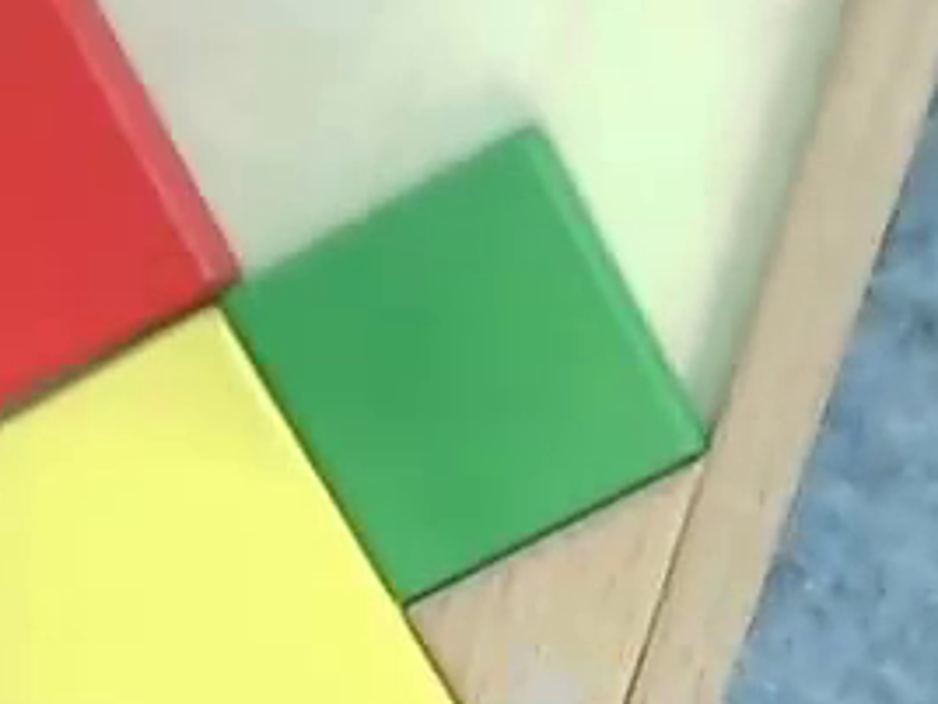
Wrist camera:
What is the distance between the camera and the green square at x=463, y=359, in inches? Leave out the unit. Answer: 6.0
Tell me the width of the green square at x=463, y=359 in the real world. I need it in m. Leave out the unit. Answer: 0.036
